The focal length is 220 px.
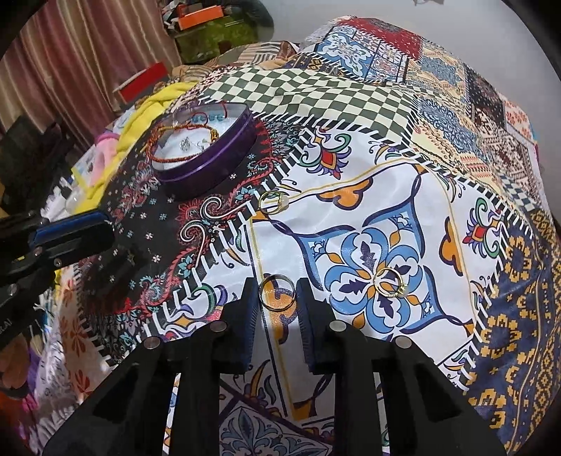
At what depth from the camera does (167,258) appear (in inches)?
5.38

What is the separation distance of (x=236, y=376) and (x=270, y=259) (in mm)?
75

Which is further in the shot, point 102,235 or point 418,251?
point 418,251

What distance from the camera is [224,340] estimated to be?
0.074m

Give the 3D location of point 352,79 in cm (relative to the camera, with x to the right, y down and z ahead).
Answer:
(16.2, -31.4, 34.2)

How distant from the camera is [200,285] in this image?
127 millimetres

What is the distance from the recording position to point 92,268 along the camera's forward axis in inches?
5.54

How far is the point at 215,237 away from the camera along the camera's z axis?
5.63 inches

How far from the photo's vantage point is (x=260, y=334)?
11.3 cm

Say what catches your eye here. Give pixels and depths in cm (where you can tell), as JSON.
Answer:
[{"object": "purple heart tin", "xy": [206, 141]}, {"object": "slick patterned cloth", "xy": [351, 218], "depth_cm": 14.0}]

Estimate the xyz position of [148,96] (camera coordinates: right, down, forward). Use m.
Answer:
(-0.491, -0.529, 0.619)

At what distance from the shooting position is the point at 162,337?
0.108 m

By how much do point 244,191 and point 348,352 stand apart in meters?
0.130

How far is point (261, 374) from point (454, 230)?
0.159m

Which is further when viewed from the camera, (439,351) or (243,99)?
(243,99)

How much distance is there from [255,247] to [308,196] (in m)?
0.052

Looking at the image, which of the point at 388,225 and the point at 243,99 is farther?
the point at 243,99

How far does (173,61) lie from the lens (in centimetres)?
112.9
